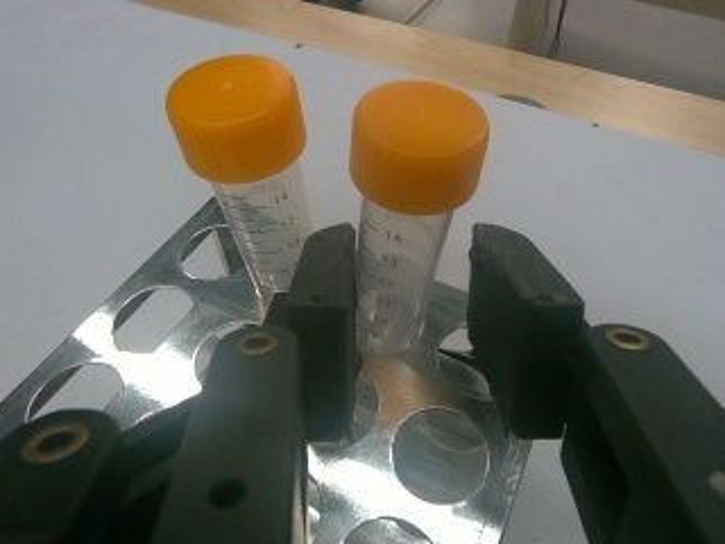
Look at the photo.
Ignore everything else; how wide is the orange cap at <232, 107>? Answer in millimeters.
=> 20 millimetres
